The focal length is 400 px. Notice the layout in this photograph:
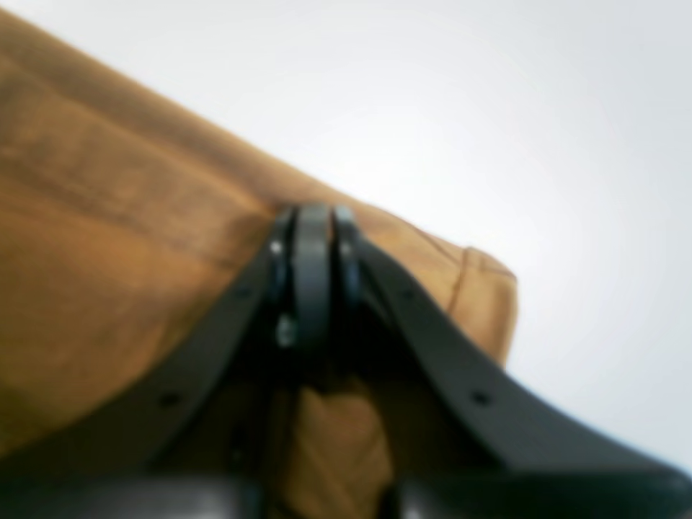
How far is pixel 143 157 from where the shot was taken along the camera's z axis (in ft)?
0.39

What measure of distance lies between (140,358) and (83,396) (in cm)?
1.7

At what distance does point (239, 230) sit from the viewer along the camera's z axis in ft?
0.40

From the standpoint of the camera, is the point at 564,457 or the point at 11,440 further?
the point at 11,440

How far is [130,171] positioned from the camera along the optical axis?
0.382 feet

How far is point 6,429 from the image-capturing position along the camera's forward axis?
0.325 ft

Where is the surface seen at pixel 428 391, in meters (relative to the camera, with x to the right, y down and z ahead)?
(0.013, 0.021, 0.064)

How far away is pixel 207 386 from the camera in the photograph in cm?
5.9

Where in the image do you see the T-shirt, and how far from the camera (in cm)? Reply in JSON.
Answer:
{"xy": [41, 251], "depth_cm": 10.8}

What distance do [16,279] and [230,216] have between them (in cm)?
6.2

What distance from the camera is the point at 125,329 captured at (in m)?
0.11

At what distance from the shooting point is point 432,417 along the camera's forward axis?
0.06 metres

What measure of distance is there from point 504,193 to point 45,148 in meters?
0.17

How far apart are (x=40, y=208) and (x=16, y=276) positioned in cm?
2.0

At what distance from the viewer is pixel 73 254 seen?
4.35 inches

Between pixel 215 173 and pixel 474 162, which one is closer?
pixel 215 173

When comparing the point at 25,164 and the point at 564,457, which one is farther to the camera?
the point at 25,164

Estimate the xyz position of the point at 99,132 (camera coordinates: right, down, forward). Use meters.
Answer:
(-0.075, -0.038, 0.115)
